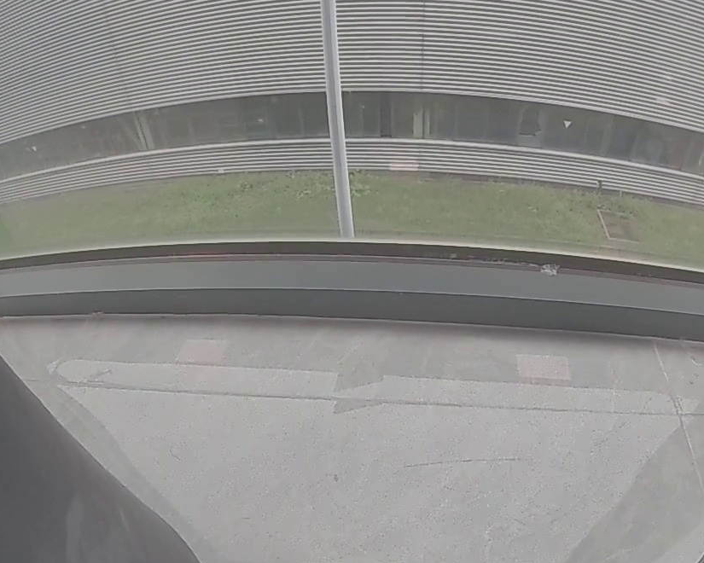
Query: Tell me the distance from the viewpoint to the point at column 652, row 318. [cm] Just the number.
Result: 47.2
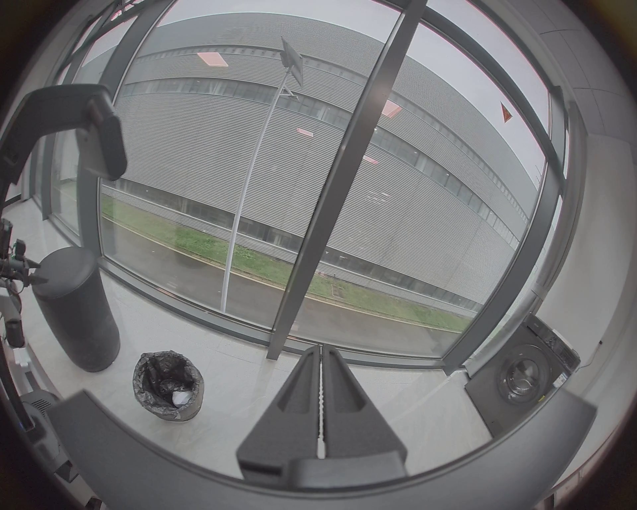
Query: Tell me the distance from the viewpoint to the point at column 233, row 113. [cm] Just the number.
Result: 54.3
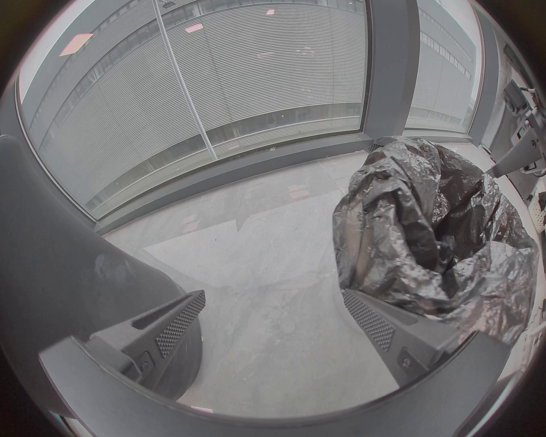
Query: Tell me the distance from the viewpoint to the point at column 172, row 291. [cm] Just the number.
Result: 22.9
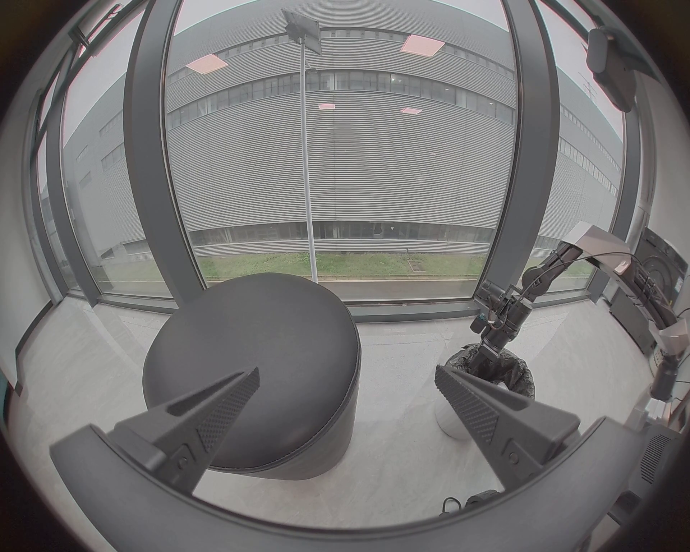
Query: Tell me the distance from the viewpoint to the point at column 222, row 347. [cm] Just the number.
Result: 19.7
